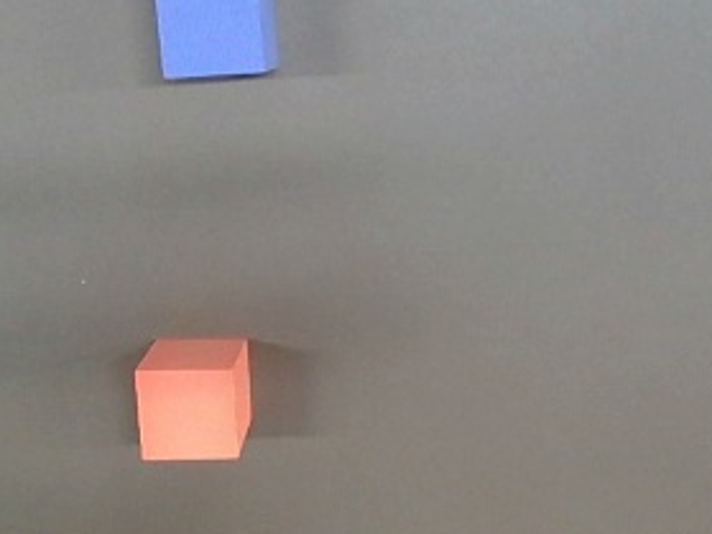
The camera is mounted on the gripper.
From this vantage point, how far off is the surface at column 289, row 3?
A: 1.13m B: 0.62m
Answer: B
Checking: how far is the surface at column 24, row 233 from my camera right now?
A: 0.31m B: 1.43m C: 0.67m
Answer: C
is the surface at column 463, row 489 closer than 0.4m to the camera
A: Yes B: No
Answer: B
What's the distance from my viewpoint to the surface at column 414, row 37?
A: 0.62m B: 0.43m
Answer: A
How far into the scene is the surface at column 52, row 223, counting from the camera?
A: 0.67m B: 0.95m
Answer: A
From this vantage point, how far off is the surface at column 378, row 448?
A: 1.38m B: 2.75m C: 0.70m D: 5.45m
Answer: C
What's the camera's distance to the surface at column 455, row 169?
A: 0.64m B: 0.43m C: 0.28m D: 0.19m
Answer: A
